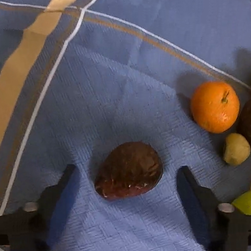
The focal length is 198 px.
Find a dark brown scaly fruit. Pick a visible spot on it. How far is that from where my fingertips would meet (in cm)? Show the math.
Where the fingertips would meet: at (125, 166), depth ≈ 13.1 cm
Dark brown scaly fruit: at (128, 170), depth ≈ 11.1 cm
Forward = object depth - fingertip depth = 11.1 - 13.1 = -2.0 cm
Right of the fingertips ≈ 0.2 cm
Down from the fingertips ≈ -0.3 cm
Total distance = sqrt(forward^2 + right^2 + down^2) = sqrt((-2.0)^2 + 0.2^2 + (-0.3)^2) = 2.0 cm
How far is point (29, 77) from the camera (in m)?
0.147
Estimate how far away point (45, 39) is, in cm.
15.9
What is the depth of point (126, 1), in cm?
17.9
